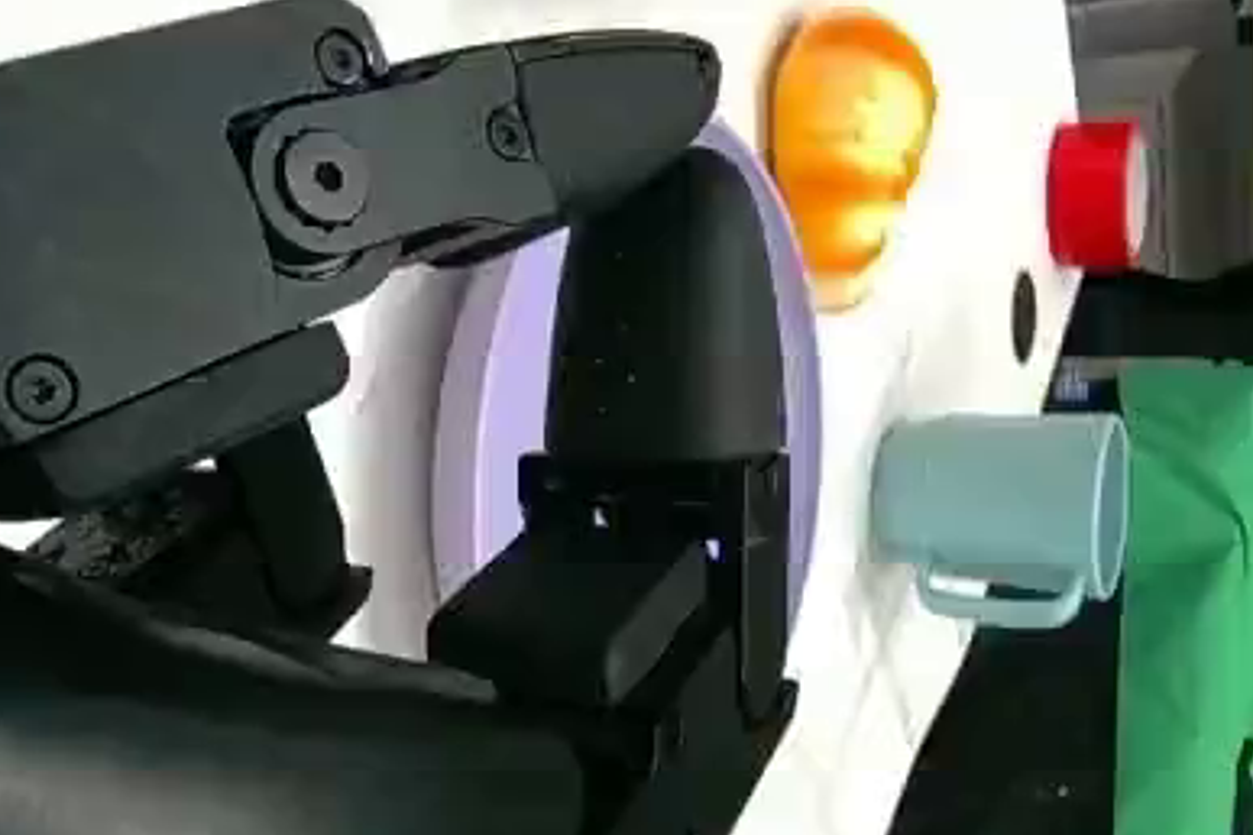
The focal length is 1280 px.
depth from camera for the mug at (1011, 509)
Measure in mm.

It's roughly 520 millimetres from the lens.

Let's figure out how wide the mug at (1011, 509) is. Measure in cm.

I'd put it at 11.0 centimetres.

